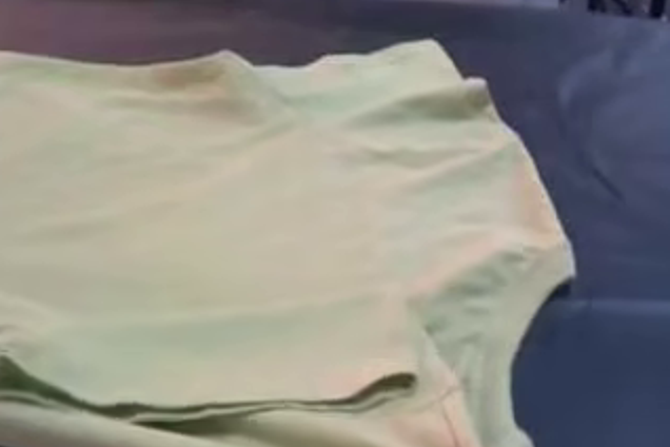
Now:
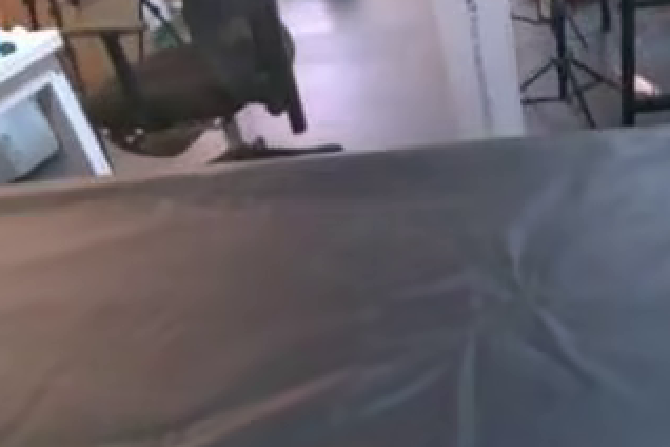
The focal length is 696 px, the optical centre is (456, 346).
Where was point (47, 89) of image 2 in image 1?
out of view
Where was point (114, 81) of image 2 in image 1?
out of view
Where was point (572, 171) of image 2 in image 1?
[619, 46]
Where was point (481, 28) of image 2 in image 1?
out of view
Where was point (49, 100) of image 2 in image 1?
out of view
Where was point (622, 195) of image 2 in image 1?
[661, 70]
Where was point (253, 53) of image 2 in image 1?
out of view
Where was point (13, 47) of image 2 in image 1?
out of view
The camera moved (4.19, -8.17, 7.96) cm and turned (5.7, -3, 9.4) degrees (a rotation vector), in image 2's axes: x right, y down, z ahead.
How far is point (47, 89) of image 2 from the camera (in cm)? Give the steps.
In image 1: out of view, so can't triangulate
Estimated depth ≈ 115.0 cm
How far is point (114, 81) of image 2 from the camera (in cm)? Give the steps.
In image 1: out of view, so can't triangulate
Estimated depth ≈ 177.9 cm
